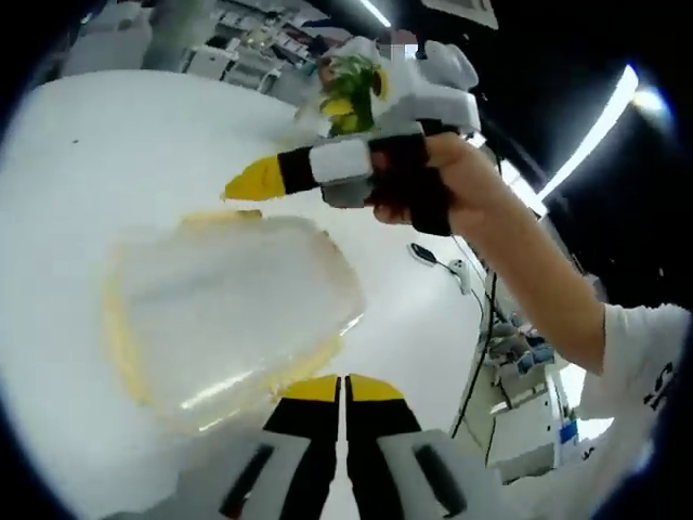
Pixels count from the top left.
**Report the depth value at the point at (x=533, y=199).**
361.3 cm.

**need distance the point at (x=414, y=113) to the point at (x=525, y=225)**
10.2 cm.

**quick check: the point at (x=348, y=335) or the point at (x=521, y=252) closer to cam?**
The point at (x=521, y=252).

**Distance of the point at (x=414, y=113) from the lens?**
10.7 cm.

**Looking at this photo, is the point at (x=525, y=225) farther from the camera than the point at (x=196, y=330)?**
No.

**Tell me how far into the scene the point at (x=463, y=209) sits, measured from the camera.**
13.9 cm.

